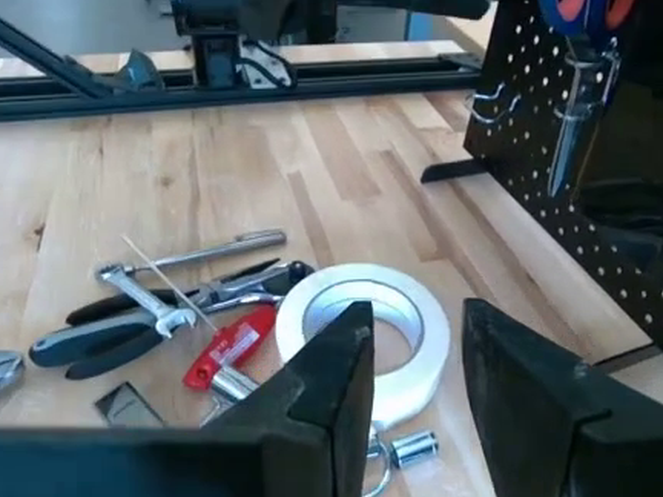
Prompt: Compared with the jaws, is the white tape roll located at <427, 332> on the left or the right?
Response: Right.

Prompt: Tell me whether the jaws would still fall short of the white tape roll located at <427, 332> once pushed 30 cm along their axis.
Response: No.

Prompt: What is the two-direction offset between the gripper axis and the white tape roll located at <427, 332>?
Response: Right 2.6 cm, down 10.9 cm.

